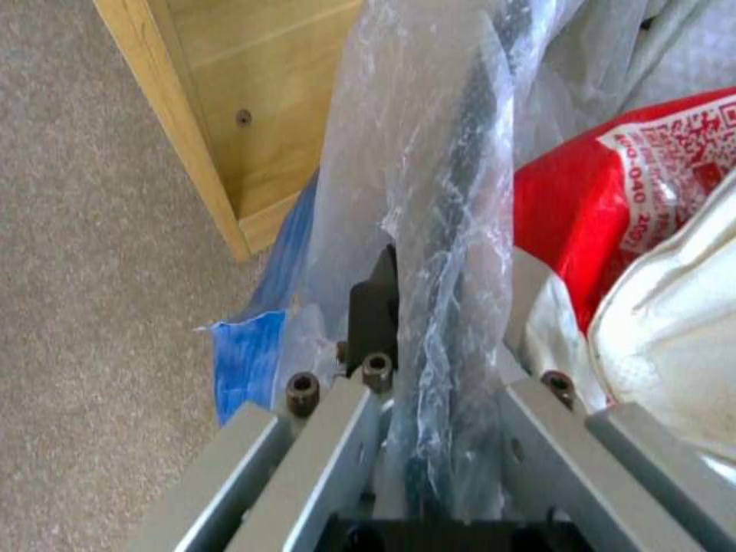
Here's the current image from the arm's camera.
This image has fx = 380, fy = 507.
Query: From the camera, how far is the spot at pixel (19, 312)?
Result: About 36.0 centimetres.
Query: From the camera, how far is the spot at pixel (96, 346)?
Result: About 36.7 centimetres.
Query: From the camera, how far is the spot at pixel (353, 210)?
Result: About 15.3 centimetres.
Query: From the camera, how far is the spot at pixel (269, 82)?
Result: About 36.0 centimetres.
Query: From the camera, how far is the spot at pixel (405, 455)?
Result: About 9.2 centimetres.
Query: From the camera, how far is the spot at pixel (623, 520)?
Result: About 6.1 centimetres.
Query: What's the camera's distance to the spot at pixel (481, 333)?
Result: About 9.6 centimetres.
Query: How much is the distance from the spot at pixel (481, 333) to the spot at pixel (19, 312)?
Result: About 45.3 centimetres.
